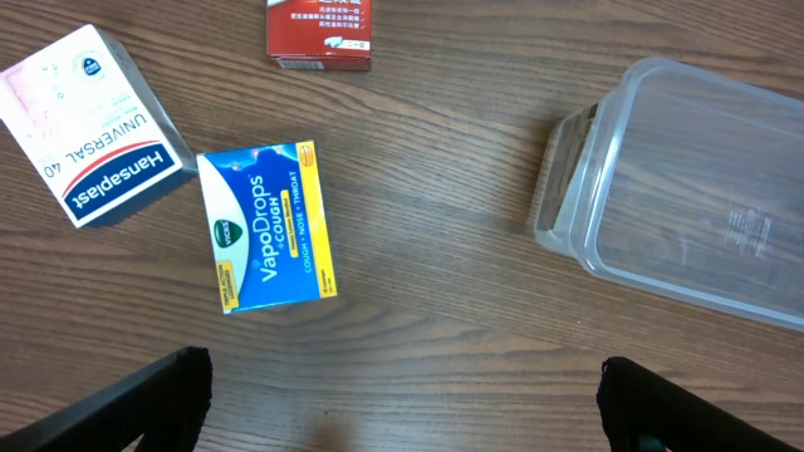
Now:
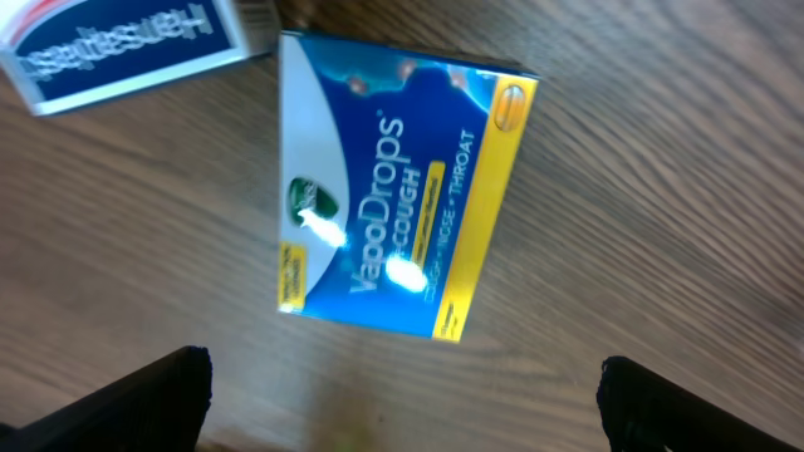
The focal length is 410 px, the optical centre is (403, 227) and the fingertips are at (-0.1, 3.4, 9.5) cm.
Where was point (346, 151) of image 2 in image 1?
[238, 199]
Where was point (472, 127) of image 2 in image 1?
[293, 169]
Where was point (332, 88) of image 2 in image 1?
[224, 171]
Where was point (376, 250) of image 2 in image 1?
[269, 248]
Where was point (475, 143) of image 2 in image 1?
[297, 175]
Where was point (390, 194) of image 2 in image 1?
[266, 213]
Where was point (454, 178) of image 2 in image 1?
[294, 195]
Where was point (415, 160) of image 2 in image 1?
[272, 192]
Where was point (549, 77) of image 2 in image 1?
[329, 146]
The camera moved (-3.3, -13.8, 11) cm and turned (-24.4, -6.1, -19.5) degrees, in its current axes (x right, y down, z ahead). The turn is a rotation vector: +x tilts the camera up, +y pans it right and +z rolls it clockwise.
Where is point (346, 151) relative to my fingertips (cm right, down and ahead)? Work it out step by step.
Match in image 1: (238, 199)
Lens distortion: small
Corrected for the turn = (238, 199) rotated by (24.4, 6.1, 19.5) degrees = (318, -42)
Disparity in y = -42 − 151 = -193 px
Pixels from centre = -42 − 227 = -269 px
Depth = (focal length × move down − pixels from centre × move ahead) ÷ disparity = (410 × (-13.8) − (-269) × 11) ÷ (-193) = (-5658 − (-2959)) ÷ (-193) = -2699 ÷ (-193) = 14.0 cm
Right of the camera = (x − centre x) × depth ÷ focal length = (346 − 403) × 14.0 ÷ 410 = -1.9 cm
Down from the camera = (y − centre y) × depth ÷ focal length = (151 − 227) × 14.0 ÷ 410 = -2.6 cm
Offset = (right, down, depth) − fingertips = (-1.9, -2.6, 14.0) − (-0.1, 3.4, 9.5) = (-1.8, -6.0, 4.5) cm
Is that point where the fingertips would close? no
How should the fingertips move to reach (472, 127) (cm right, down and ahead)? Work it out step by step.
Match in image 1: (293, 169)
Lens distortion: small
Corrected for the turn = (293, 169) rotated by (24.4, 6.1, 19.5) degrees = (385, -61)
Disparity in y = -61 − 127 = -188 px
Pixels from centre = -61 − 227 = -288 px
Depth = (focal length × move down − pixels from centre × move ahead) ÷ disparity = (410 × (-13.8) − (-288) × 11) ÷ (-188) = (-5658 − (-3168)) ÷ (-188) = -2490 ÷ (-188) = 13.2 cm
Right of the camera = (x − centre x) × depth ÷ focal length = (472 − 403) × 13.2 ÷ 410 = 2.2 cm
Down from the camera = (y − centre y) × depth ÷ focal length = (127 − 227) × 13.2 ÷ 410 = -3.2 cm
Offset = (right, down, depth) − fingertips = (2.2, -3.2, 13.2) − (-0.1, 3.4, 9.5) = (2.3, -6.6, 3.7) cm
Is that point where the fingertips would close? no
